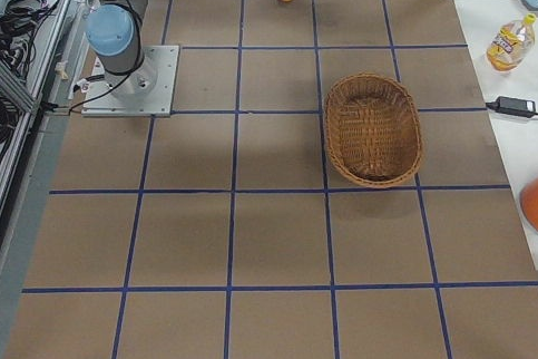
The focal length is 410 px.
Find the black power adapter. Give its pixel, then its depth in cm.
(512, 106), 125.0 cm
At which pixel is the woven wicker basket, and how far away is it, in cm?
(374, 122), 114.2 cm
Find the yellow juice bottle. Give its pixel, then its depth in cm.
(512, 41), 125.3 cm
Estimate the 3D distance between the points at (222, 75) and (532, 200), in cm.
91.2
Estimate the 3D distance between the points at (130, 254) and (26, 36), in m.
1.735
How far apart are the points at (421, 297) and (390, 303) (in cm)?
7.3
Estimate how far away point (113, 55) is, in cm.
104.8
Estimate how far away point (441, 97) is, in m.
1.202
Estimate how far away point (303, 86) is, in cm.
122.4
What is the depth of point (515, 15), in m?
1.463
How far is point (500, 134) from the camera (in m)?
1.229
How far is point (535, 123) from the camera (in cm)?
125.4
